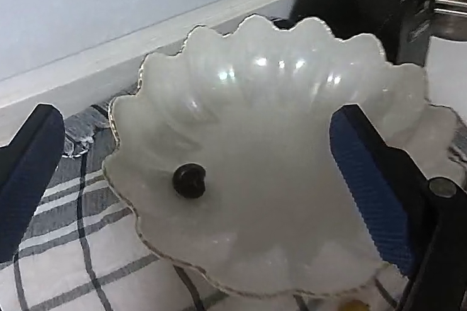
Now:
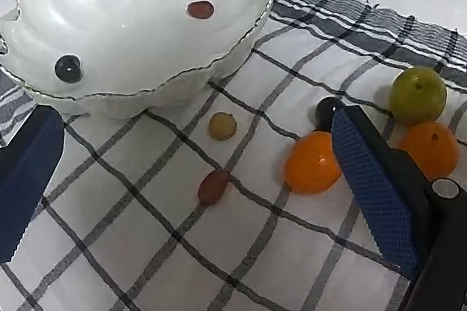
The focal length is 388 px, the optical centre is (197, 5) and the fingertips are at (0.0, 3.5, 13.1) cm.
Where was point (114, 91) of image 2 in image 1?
[240, 229]
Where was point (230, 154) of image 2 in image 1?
out of view
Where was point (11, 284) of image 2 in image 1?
out of view
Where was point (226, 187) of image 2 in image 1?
out of view
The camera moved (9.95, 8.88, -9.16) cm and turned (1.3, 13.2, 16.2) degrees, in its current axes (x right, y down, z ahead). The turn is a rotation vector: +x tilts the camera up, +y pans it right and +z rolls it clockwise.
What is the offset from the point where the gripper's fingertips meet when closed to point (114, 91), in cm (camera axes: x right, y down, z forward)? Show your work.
Match in image 1: (240, 229)
Lens distortion: too large to triangulate
Depth: about 35.7 cm
Right of the camera: about -7.8 cm
Down from the camera: about 8.2 cm
From the fingertips = (right, down, depth) - fingertips = (-7.8, 8.2, 35.7) - (0.0, 3.5, 13.1) = (-7.8, 4.7, 22.6) cm
Between the fingers? no
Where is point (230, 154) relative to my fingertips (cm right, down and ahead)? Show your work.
Match in image 1: out of view, so can't triangulate
Depth: about 28.6 cm
Right of the camera: about 2.6 cm
Down from the camera: about 11.7 cm
From the fingertips = (right, down, depth) - fingertips = (2.6, 11.7, 28.6) - (0.0, 3.5, 13.1) = (2.6, 8.2, 15.5) cm
Between the fingers? no
